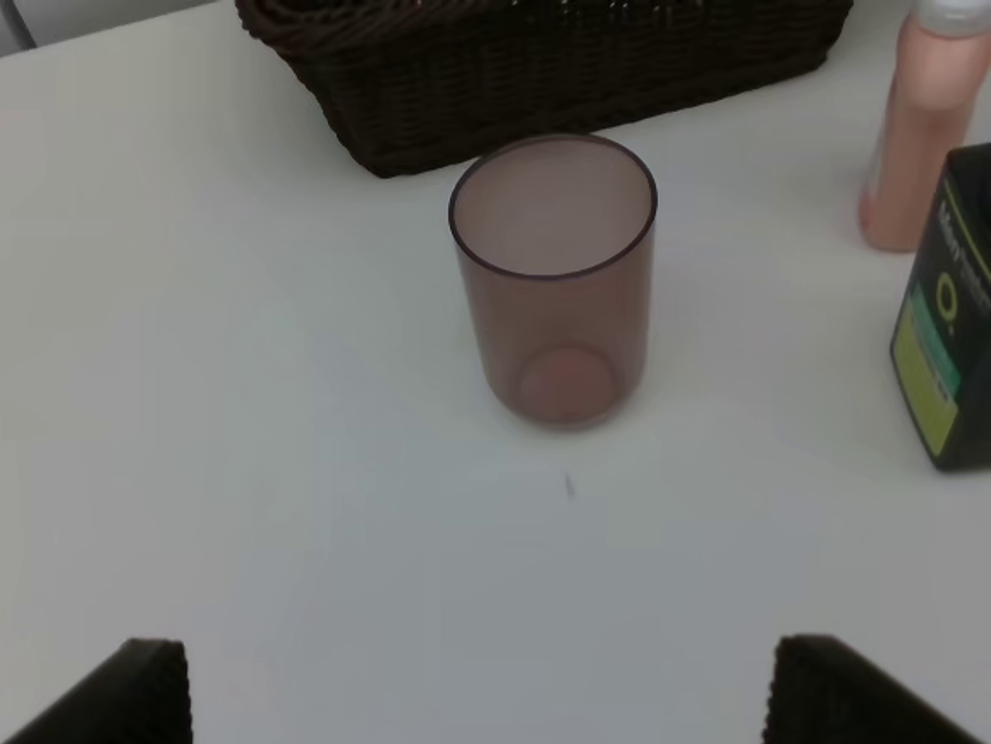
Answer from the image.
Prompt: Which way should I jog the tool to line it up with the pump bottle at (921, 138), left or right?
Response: right

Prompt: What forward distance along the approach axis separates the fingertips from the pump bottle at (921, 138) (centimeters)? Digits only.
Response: 29.3

